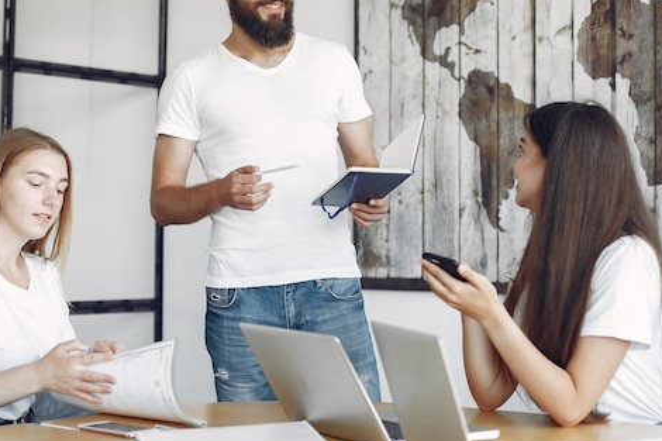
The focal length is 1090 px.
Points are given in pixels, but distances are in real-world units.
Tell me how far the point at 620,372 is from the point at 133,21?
9.61 ft

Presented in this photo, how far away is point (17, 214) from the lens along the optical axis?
2.22 metres

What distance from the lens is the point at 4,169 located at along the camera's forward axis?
225cm

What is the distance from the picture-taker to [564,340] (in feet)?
6.08

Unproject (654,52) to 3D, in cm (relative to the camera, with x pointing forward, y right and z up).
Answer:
(311, 93, 48)

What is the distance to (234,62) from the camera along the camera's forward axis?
8.87 feet

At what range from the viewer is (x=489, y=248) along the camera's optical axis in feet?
11.4

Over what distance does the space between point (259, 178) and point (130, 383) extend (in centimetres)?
70

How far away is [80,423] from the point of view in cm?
183

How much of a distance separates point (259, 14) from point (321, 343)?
1382mm

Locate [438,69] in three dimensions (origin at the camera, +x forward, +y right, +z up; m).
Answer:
(3.61, 0.36, 0.50)

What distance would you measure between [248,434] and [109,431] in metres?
0.23

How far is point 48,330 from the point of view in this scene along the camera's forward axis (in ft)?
7.28

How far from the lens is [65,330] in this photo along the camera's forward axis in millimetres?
2317

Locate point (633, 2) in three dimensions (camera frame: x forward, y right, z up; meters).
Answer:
(3.16, 0.88, 0.64)

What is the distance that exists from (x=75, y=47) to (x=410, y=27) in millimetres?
1303

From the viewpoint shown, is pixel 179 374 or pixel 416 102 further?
pixel 179 374

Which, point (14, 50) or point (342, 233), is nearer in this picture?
point (342, 233)

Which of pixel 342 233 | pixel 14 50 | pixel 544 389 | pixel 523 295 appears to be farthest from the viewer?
pixel 14 50

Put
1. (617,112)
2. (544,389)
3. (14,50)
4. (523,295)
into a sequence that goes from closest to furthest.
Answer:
1. (544,389)
2. (523,295)
3. (617,112)
4. (14,50)

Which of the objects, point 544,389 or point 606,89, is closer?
point 544,389

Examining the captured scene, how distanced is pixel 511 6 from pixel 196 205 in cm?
142

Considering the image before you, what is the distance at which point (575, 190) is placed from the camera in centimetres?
191
